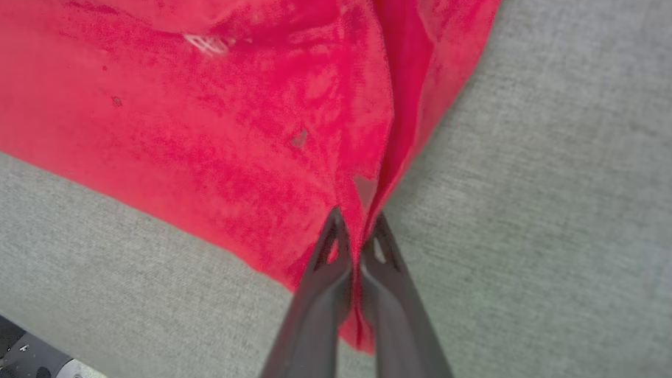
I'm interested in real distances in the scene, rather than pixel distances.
### How far does the spot at pixel column 519, row 71 sit from the spot at pixel column 250, row 113? Tell me briefly.
Around 9.0 cm.

### How much distance separates the camera from the spot at pixel column 398, row 224? Tell me briefly.
Maybe 11.8 cm.

### I want to know how far the spot at pixel column 163, row 149 is from the camera. Tell me briefly.
13.8 cm.

### How much distance separates the camera from the spot at pixel column 519, row 71? Tell me briefly.
About 10.9 cm from the camera.

### Give me the range from the camera to the spot at pixel column 250, row 113. Tell me briefly.
12.9 cm.

